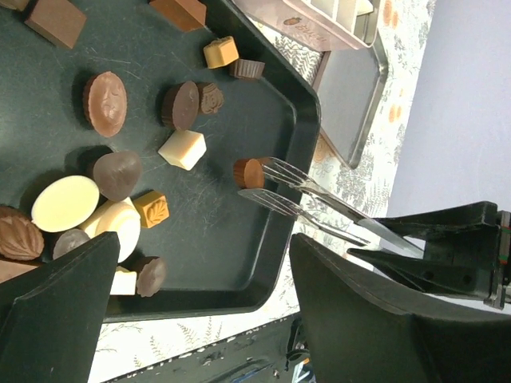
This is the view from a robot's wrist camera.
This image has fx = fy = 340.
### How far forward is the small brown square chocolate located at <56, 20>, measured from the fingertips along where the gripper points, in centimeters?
Around 9.6 cm

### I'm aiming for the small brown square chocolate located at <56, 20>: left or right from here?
Left

